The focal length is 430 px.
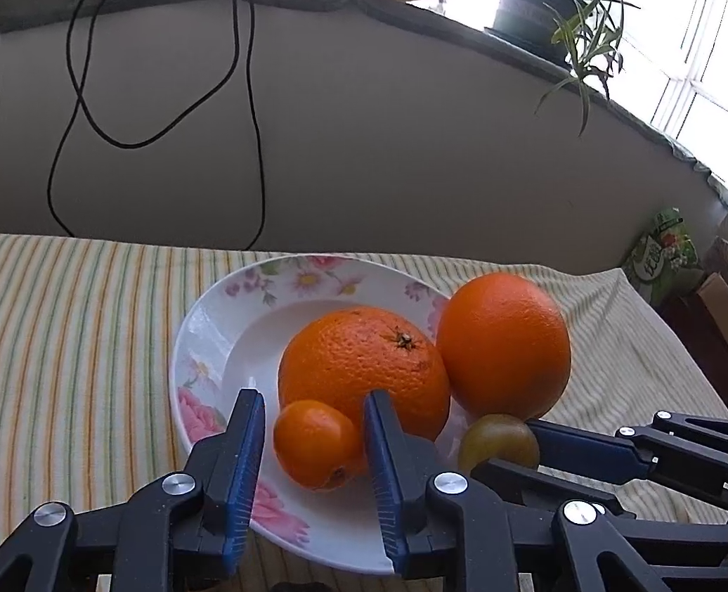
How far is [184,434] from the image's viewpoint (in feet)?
0.446

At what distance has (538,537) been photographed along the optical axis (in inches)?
2.59

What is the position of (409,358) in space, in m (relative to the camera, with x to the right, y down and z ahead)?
(0.017, 0.023, 0.162)

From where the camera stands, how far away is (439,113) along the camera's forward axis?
1.499ft

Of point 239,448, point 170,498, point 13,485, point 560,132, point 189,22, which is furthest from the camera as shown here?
point 560,132

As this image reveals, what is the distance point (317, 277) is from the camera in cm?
23.9

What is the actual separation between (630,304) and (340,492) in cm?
38.5

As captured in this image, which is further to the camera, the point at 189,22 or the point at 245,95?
the point at 245,95

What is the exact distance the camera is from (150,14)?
0.287 metres

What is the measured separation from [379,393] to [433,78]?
0.413 metres

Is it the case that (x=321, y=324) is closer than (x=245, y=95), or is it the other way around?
(x=321, y=324)

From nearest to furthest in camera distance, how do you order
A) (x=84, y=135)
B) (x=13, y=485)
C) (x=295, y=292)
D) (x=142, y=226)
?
(x=13, y=485)
(x=295, y=292)
(x=84, y=135)
(x=142, y=226)

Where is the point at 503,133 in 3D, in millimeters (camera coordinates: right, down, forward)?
(180, -202, 501)

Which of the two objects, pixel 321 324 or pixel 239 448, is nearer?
pixel 239 448

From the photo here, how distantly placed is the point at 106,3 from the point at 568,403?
481mm

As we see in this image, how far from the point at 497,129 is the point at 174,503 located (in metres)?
0.533

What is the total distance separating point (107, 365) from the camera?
0.586ft

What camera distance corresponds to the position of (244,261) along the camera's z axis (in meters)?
0.269

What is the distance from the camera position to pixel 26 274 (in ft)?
0.641

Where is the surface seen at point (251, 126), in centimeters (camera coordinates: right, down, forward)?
(-11.0, -17.1, 39.9)

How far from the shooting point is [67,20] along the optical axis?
0.255 metres

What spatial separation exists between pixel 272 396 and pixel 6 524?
0.437 ft

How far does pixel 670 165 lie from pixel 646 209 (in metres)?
0.105
